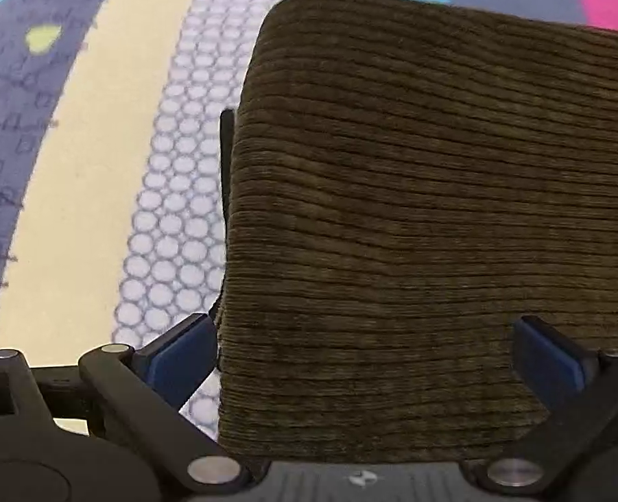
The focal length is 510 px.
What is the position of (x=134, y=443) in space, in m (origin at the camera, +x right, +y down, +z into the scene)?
(-0.028, 0.031, 0.074)

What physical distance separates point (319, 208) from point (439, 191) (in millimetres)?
55

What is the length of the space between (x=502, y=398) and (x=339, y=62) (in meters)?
0.158

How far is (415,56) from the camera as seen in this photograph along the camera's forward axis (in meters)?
0.216

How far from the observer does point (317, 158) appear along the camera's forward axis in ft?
0.676

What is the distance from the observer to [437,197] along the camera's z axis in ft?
0.717

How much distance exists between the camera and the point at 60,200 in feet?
1.019

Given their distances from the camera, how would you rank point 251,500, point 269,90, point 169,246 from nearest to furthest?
1. point 251,500
2. point 269,90
3. point 169,246

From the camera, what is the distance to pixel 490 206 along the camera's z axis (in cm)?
22.1

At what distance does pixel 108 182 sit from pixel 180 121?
0.063 metres

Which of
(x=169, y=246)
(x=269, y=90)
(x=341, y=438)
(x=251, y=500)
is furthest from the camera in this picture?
(x=169, y=246)

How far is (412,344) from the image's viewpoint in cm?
20.1

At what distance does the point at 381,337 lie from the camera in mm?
201

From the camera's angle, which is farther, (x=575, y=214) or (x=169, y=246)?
(x=169, y=246)

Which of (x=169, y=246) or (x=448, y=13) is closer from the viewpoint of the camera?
(x=448, y=13)

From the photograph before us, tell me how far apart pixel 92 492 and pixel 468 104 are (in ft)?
0.710

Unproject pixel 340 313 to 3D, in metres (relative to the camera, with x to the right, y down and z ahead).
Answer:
(0.012, 0.024, 0.198)

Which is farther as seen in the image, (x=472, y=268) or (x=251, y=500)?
(x=472, y=268)

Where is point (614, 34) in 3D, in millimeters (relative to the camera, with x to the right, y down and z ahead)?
(174, -122, 236)

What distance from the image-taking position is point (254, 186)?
0.200 metres

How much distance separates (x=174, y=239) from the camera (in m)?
0.293

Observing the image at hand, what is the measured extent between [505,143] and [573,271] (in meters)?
0.069

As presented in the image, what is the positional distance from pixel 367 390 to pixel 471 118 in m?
0.129
